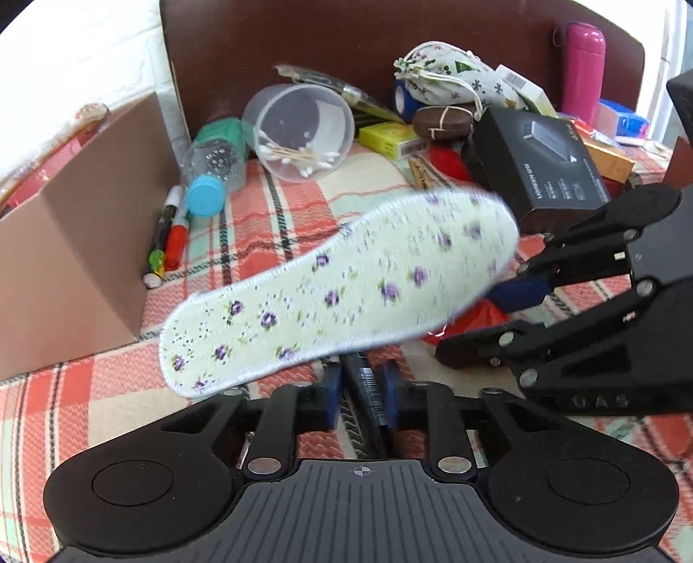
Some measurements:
[request] The spot at pixel (510, 299) vs the spot at pixel (585, 295), which is nearer the lens?
[reply] Pretty sure it's the spot at pixel (510, 299).
[request] Along the viewing direction, how far away is the spot at pixel (453, 43)? Round it.
[reply] That's 12 inches.
[request] How far from the spot at pixel (436, 351) is the spot at pixel (453, 43)? Round it.
[reply] About 15 inches apart.
[request] What depth would a depth sensor at the camera report for the spot at pixel (115, 349)? Round it.
[reply] Its depth is about 7 inches.
[request] Estimate the true distance between the spot at pixel (115, 349) and the spot at pixel (146, 386). Round it.
[reply] Just about 2 inches.
[request] Which is nearer to the camera, would you say: the spot at pixel (146, 386) or the spot at pixel (153, 111)?
[reply] That would be the spot at pixel (146, 386).
[request] depth of the spot at pixel (436, 351)
Round it.
[reply] Close to 7 inches.
[request] How far is the spot at pixel (585, 295) to the spot at pixel (510, 299)? Round it.
[reply] The distance is about 4 inches.
